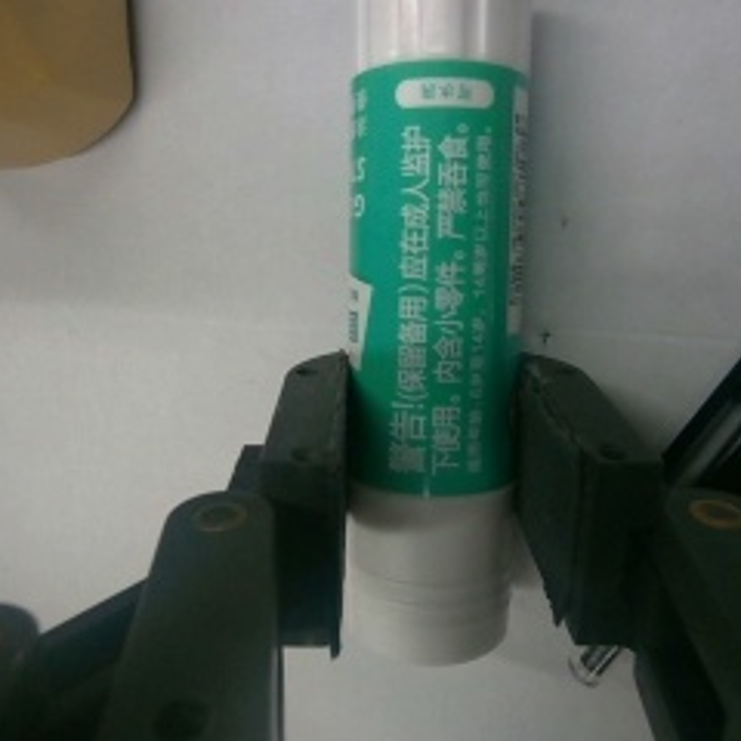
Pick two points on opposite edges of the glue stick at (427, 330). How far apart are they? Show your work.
Physical size ≈ 2.0 cm
Opposite edges: (349, 328), (516, 333)
Size in the image = √((516 − 349)² + (333 − 328)²) = 167 px
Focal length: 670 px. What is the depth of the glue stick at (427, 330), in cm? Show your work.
Depth = focal length × physical size / size in the image = 670 × 2.0 / 167 = 8.0 cm
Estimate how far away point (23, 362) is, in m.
0.18
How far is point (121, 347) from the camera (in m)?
0.16
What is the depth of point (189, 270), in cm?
14.2
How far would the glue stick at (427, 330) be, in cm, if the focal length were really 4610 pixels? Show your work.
Depth = focal length × physical size / size in the image = 4610 × 2.0 / 167 = 55.2 cm
